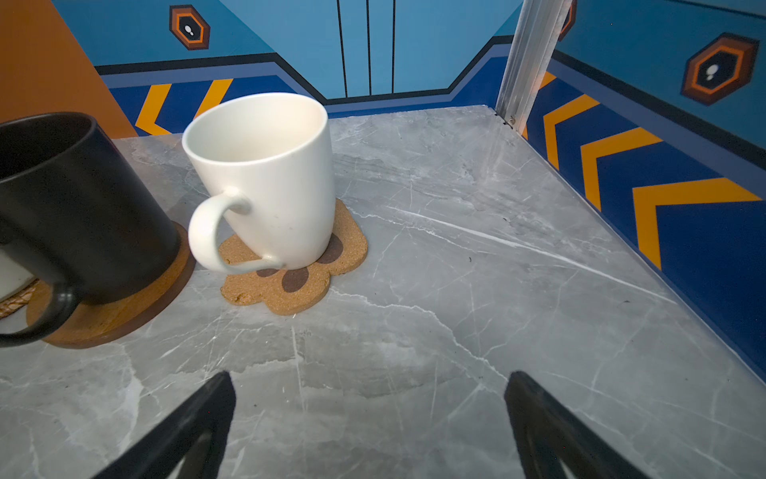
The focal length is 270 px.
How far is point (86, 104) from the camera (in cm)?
37.5
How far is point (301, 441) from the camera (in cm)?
14.8
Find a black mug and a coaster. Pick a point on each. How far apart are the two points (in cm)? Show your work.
Black mug: at (86, 228), depth: about 16.2 cm
Coaster: at (291, 290), depth: about 20.4 cm
Difference in the image plane: about 11.9 cm
Depth difference = 20.4 - 16.2 = 4.2 cm
Straight-line distance = sqrt(difference in the image plane^2 + depth difference^2) = sqrt(11.9^2 + 4.2^2) = 12.6 cm
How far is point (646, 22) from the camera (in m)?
0.258
